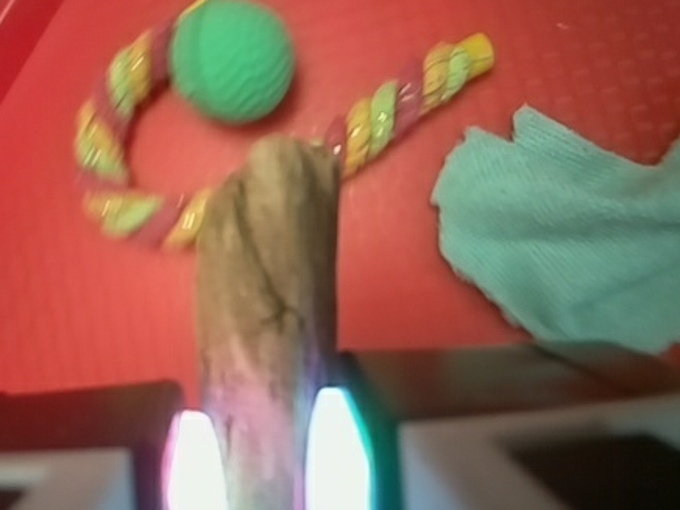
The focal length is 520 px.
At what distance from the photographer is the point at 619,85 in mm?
191

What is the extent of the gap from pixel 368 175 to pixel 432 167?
0.075ft

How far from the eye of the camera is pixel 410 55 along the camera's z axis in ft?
0.628

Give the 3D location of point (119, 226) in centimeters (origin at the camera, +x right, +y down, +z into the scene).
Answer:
(-7.9, -1.0, 17.7)

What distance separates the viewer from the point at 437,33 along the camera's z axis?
192 mm

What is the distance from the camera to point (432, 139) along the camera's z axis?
19.1 cm

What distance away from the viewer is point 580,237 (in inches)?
6.87

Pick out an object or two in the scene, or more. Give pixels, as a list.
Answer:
- rope [103, 147]
- wood chip [267, 328]

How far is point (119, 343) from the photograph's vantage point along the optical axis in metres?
0.192

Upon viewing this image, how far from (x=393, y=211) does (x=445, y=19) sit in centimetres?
7.4

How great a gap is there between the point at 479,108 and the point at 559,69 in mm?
32

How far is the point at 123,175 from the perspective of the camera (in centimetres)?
17.7

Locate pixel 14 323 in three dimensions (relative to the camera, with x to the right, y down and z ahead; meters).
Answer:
(-0.131, 0.029, 0.192)

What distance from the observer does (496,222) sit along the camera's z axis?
178 mm

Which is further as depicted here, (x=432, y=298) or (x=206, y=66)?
(x=432, y=298)

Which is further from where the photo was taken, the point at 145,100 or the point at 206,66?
the point at 145,100

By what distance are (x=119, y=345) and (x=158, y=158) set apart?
7.5 centimetres
